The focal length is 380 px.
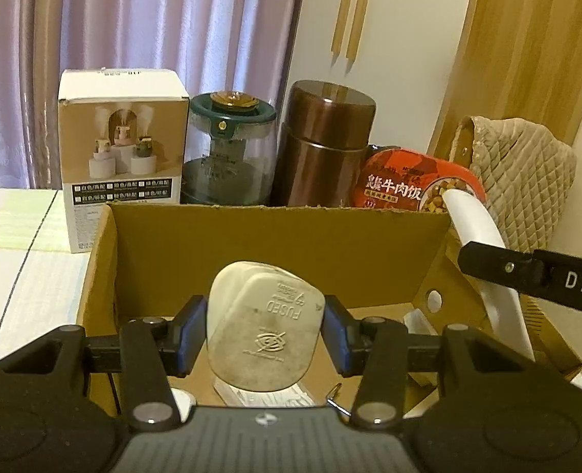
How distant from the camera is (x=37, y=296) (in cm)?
32.2

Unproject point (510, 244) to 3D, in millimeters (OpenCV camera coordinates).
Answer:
(485, 25, 743)

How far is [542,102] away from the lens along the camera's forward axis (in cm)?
64.3

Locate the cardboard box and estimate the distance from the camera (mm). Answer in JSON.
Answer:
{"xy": [275, 237], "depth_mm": 323}

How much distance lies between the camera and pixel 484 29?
50.8 cm

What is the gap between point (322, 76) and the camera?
3.282 ft

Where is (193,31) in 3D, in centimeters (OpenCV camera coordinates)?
(-30.9, -65.5, 107.3)

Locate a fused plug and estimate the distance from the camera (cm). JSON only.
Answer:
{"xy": [265, 324], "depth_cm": 13.7}

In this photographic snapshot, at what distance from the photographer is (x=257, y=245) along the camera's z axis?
0.32 metres

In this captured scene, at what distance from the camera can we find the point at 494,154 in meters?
0.59

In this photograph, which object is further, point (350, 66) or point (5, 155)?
point (5, 155)

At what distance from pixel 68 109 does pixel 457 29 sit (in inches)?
22.97

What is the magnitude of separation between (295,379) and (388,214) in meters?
0.23

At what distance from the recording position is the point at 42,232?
15.68 inches

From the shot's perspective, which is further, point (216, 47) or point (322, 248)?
point (216, 47)

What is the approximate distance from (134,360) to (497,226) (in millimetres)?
740

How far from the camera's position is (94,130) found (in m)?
0.32

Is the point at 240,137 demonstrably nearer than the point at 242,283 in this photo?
No

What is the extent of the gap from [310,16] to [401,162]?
788 millimetres
